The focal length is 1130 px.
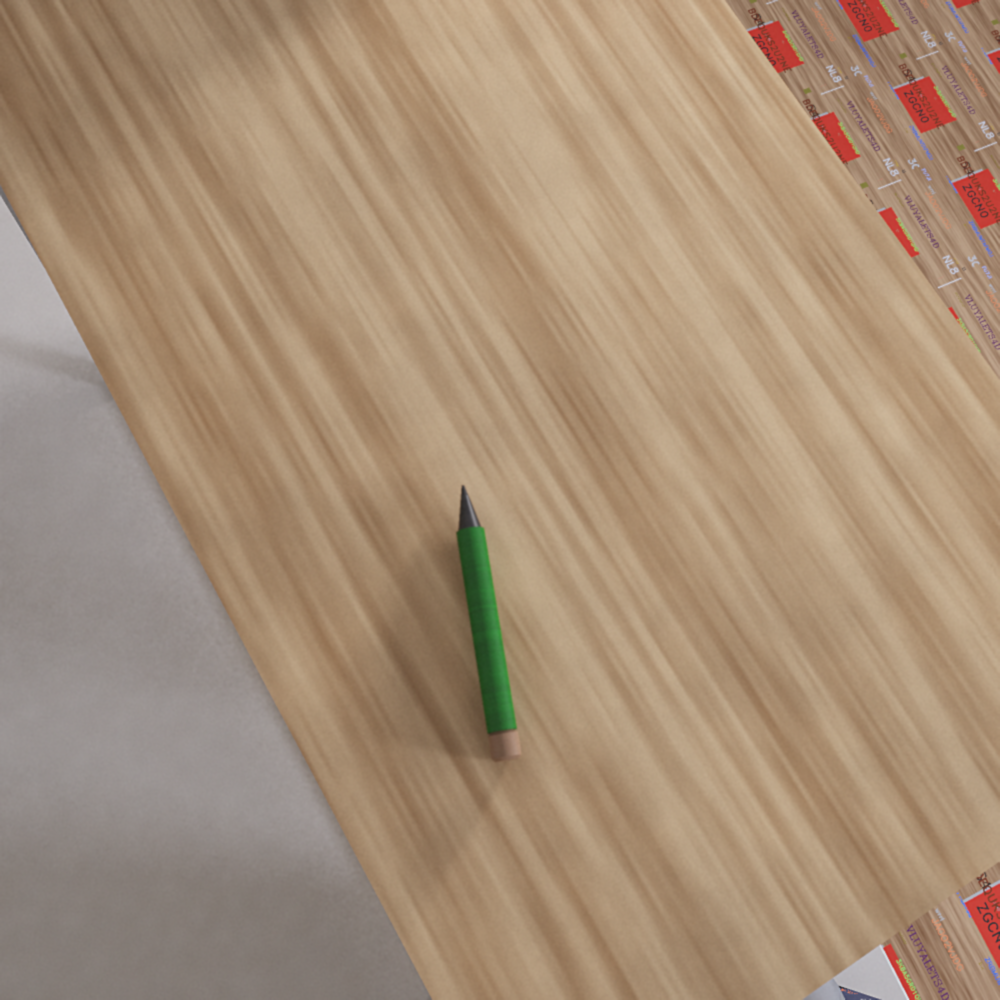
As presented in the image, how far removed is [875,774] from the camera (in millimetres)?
351

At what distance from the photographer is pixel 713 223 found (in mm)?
401

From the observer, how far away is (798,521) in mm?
372

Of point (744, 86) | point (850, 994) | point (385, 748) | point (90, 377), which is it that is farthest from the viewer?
point (90, 377)

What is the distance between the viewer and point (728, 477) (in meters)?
0.374

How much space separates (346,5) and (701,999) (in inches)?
13.96

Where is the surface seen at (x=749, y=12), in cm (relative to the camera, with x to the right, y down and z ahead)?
(43.7, -85.4, 198.1)

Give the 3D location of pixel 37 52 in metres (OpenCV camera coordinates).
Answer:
(-0.161, -0.156, 0.395)

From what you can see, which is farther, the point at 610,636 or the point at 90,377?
the point at 90,377

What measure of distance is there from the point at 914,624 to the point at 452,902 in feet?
0.559

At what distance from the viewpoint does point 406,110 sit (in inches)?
15.84

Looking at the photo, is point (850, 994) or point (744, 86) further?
point (850, 994)

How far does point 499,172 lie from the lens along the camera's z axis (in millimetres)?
399

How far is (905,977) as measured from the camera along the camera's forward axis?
1546mm

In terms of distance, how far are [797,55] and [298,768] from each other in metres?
1.664

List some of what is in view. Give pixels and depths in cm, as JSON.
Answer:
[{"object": "pen", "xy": [486, 635], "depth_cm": 34.2}]

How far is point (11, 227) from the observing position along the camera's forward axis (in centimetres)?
86.1

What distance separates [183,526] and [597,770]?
14.8 cm
